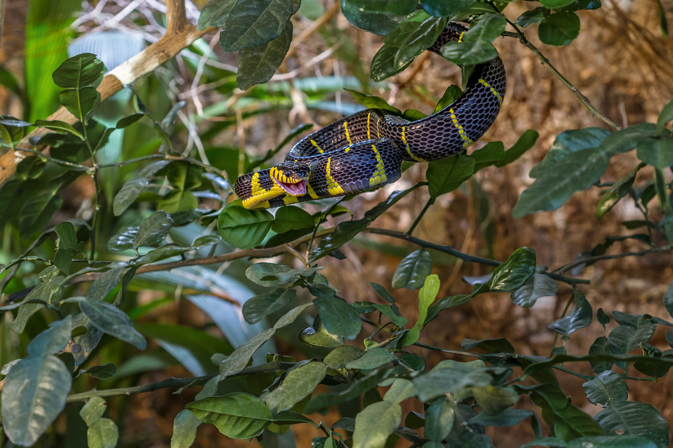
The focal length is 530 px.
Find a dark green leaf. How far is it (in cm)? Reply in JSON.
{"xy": [233, 414], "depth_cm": 46.0}
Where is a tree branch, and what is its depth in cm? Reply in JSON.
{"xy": [558, 75], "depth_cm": 52.7}
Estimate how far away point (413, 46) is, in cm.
45.9
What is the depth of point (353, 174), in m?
0.71
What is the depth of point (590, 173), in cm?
35.1
